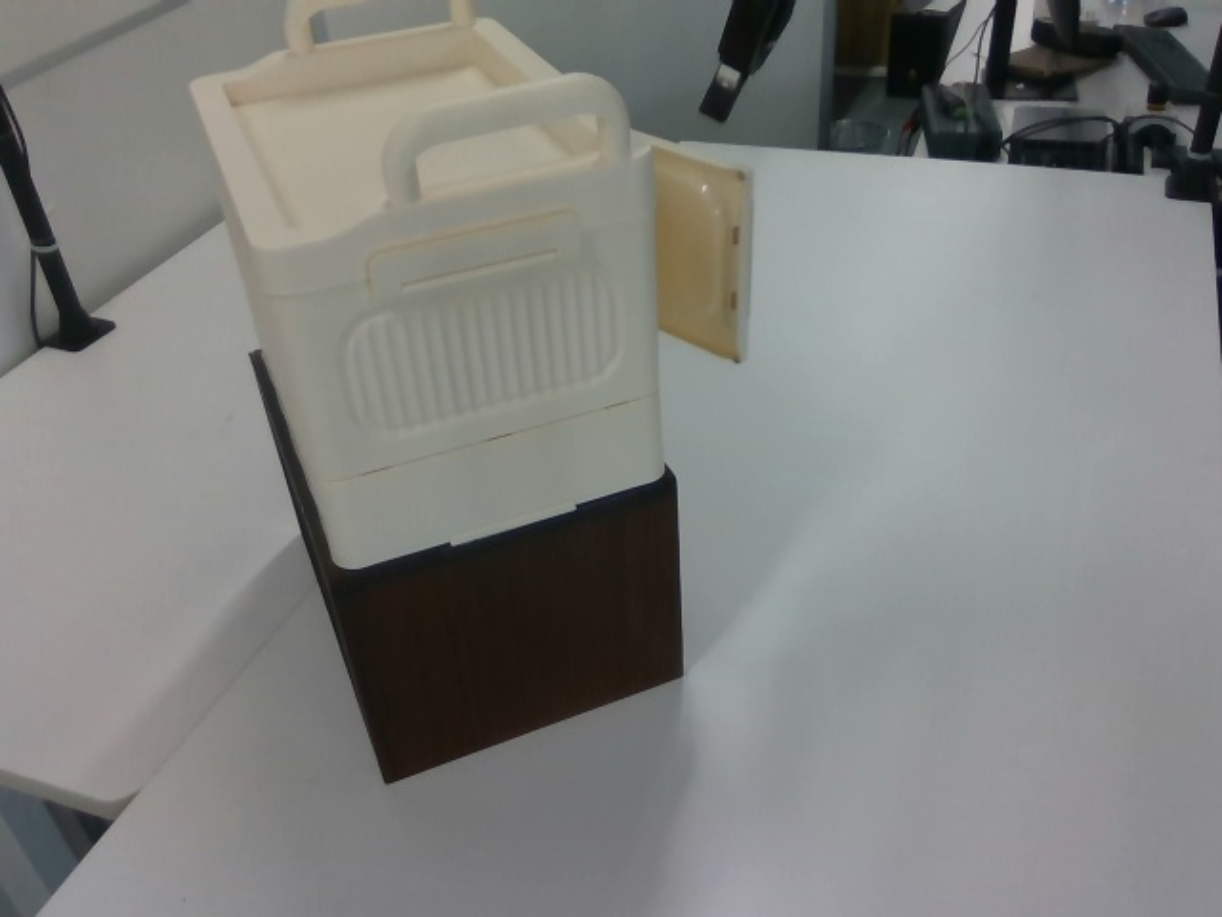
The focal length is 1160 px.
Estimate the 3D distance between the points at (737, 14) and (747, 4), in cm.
1.1
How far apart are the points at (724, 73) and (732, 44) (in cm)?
2.6
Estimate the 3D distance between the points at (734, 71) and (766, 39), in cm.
3.3
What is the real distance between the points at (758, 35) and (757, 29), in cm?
0.6
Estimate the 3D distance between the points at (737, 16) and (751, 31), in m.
0.014
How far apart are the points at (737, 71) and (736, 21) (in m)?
0.047
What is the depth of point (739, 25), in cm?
82.4
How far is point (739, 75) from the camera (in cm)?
87.3
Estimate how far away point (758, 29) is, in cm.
81.9
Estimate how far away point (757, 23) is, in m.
0.816
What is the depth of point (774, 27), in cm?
84.8
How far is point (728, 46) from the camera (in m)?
0.847
